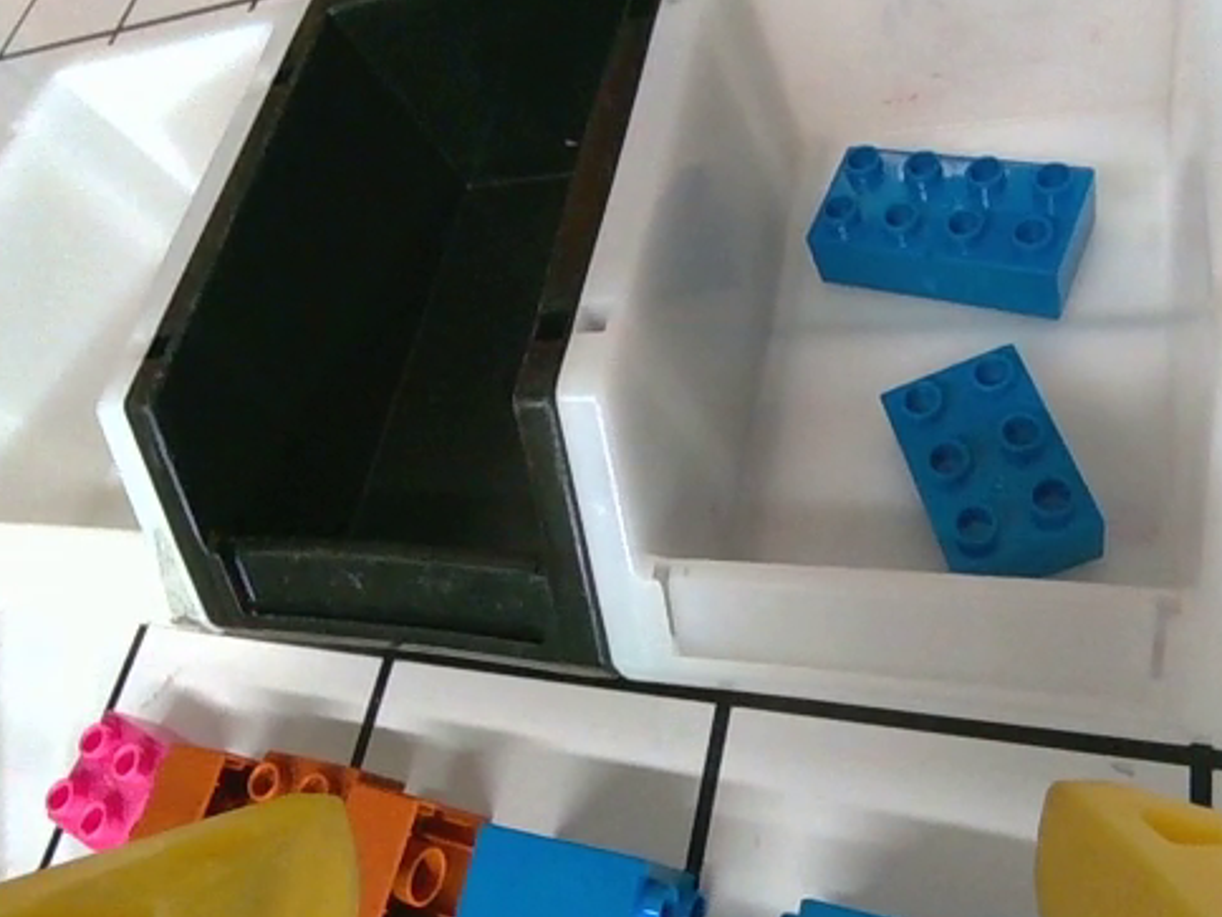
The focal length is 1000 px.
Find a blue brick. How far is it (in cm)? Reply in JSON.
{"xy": [1008, 501], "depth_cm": 20.7}
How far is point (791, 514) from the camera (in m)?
0.246
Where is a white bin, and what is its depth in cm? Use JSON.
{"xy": [1018, 8], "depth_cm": 24.0}
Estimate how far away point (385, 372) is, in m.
0.308
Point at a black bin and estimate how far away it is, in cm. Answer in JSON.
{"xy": [347, 387], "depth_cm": 29.4}
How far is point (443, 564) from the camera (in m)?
0.226
